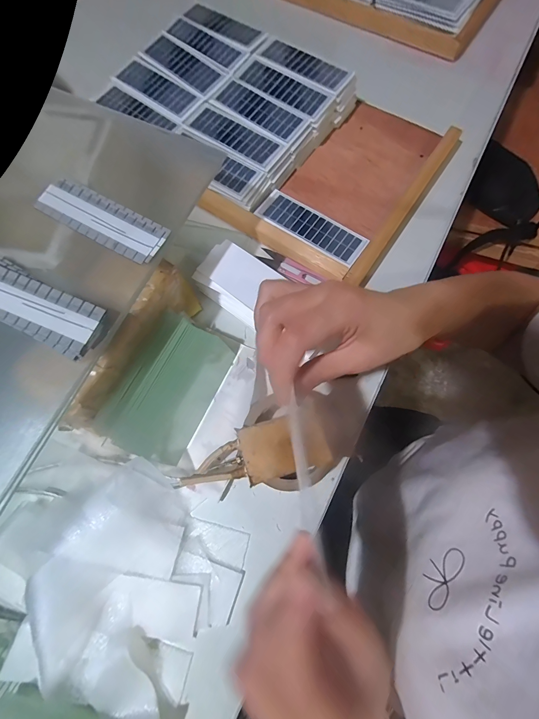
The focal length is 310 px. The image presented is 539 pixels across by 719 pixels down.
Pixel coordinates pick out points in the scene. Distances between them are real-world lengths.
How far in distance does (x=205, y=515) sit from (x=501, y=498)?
256mm

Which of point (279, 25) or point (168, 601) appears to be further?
point (279, 25)

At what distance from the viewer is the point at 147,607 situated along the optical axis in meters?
0.269

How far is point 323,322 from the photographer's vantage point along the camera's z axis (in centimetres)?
18.8

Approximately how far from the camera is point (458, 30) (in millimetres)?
489

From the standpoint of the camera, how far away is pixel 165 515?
295 millimetres

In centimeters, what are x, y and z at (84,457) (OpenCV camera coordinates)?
(-18.8, 10.0, 31.4)

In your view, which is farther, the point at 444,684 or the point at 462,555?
the point at 462,555

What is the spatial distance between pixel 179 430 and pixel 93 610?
16.0 centimetres

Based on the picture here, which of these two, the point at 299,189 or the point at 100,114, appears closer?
the point at 100,114

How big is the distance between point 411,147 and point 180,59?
13.97 inches

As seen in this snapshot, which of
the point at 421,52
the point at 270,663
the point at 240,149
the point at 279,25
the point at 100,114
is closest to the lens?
the point at 270,663

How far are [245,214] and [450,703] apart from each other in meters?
0.478

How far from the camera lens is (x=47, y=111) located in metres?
0.319

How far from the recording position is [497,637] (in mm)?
197

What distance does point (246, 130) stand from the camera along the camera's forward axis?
1.358ft

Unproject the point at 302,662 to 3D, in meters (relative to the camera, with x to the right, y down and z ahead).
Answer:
(0.015, 0.142, 0.144)

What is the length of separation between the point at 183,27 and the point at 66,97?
26.9 cm

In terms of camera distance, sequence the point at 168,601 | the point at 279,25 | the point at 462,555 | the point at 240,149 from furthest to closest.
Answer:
the point at 279,25, the point at 240,149, the point at 168,601, the point at 462,555

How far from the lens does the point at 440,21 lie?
496 millimetres

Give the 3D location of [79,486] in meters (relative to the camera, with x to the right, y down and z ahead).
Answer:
(-0.186, 0.124, 0.301)

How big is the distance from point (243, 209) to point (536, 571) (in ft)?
1.434

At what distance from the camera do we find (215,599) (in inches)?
11.04
